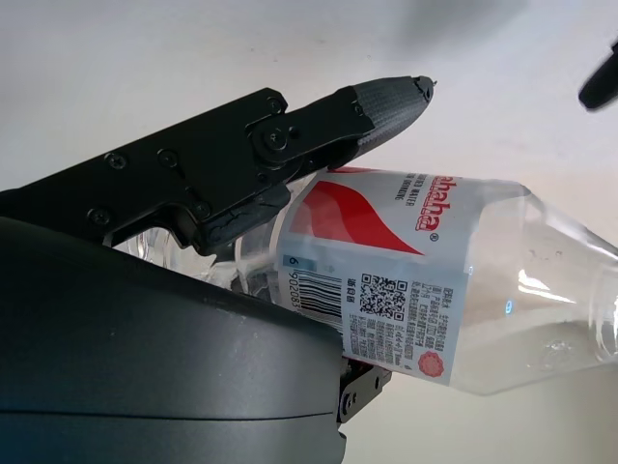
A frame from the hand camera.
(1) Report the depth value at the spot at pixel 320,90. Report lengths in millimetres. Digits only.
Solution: 265
